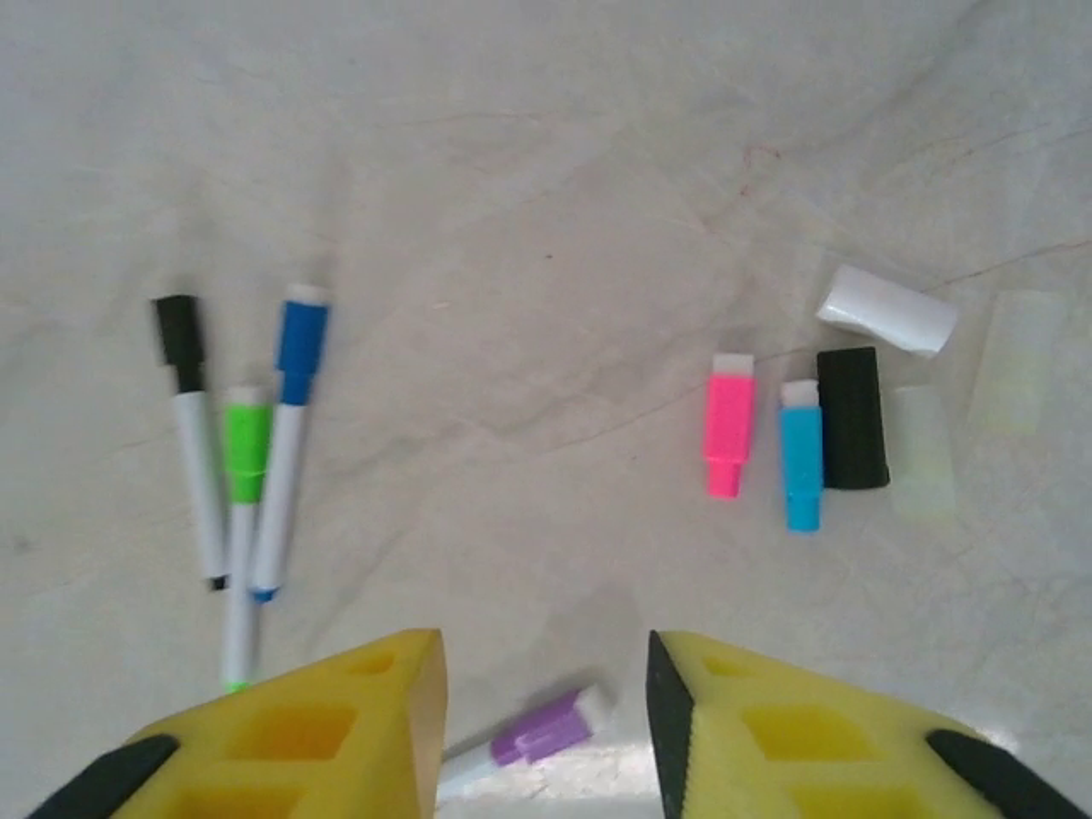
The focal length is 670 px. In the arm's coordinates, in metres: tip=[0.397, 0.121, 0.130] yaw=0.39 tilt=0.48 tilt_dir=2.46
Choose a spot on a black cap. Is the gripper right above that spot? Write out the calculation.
Black cap: pixel (852, 415)
Where the gripper would land: (641, 509)
Gap right in the image: about 0.057 m
Gap up in the image: about 0.029 m
Image right, in the arm's axes = (cos(yaw), sin(yaw)) = (cos(0.39), sin(0.39)) = (0.925, 0.380)
Image up, in the arm's axes = (-sin(yaw), cos(yaw)) = (-0.380, 0.925)
Move = gap right * image right + gap up * image up = 0.057 * (0.925, 0.380) + 0.029 * (-0.380, 0.925) = (0.042, 0.048) m
Goal = tip + move = (0.397, 0.121) + (0.042, 0.048) = (0.439, 0.169) m
Distance to move = sqrt(0.042^2 + 0.048^2) = 0.064 m
Lined up (within 0.02 m)? 0.064 >= 0.02, so no
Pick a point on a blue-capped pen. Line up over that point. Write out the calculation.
Blue-capped pen: pixel (292, 429)
Where the gripper would land: (641, 509)
Gap right in the image: about -0.118 m
Gap up in the image: about 0.025 m
Image right, in the arm's axes = (cos(yaw), sin(yaw)) = (cos(0.39), sin(0.39)) = (0.925, 0.380)
Image up, in the arm's axes = (-sin(yaw), cos(yaw)) = (-0.380, 0.925)
Move = gap right * image right + gap up * image up = -0.118 * (0.925, 0.380) + 0.025 * (-0.380, 0.925) = (-0.119, -0.022) m
Goal = tip + move = (0.397, 0.121) + (-0.119, -0.022) = (0.278, 0.099) m
Distance to move = sqrt((-0.119)^2 + (-0.022)^2) = 0.121 m
Lined up already (within 0.02 m)? 0.121 >= 0.02, so no
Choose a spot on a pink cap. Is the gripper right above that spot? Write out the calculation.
Pink cap: pixel (729, 425)
Where the gripper would land: (641, 509)
Gap right in the image: about 0.026 m
Gap up in the image: about 0.026 m
Image right, in the arm's axes = (cos(yaw), sin(yaw)) = (cos(0.39), sin(0.39)) = (0.925, 0.380)
Image up, in the arm's axes = (-sin(yaw), cos(yaw)) = (-0.380, 0.925)
Move = gap right * image right + gap up * image up = 0.026 * (0.925, 0.380) + 0.026 * (-0.380, 0.925) = (0.014, 0.034) m
Goal = tip + move = (0.397, 0.121) + (0.014, 0.034) = (0.411, 0.155) m
Distance to move = sqrt(0.014^2 + 0.034^2) = 0.037 m
Lined up (within 0.02 m)? 0.037 >= 0.02, so no
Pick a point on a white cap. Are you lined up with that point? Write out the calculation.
White cap: pixel (886, 307)
Where the gripper would land: (641, 509)
Gap right in the image: about 0.064 m
Gap up in the image: about 0.057 m
Image right, in the arm's axes = (cos(yaw), sin(yaw)) = (cos(0.39), sin(0.39)) = (0.925, 0.380)
Image up, in the arm's axes = (-sin(yaw), cos(yaw)) = (-0.380, 0.925)
Move = gap right * image right + gap up * image up = 0.064 * (0.925, 0.380) + 0.057 * (-0.380, 0.925) = (0.038, 0.077) m
Goal = tip + move = (0.397, 0.121) + (0.038, 0.077) = (0.435, 0.198) m
Distance to move = sqrt(0.038^2 + 0.077^2) = 0.086 m
Lined up (within 0.02 m)? 0.086 >= 0.02, so no
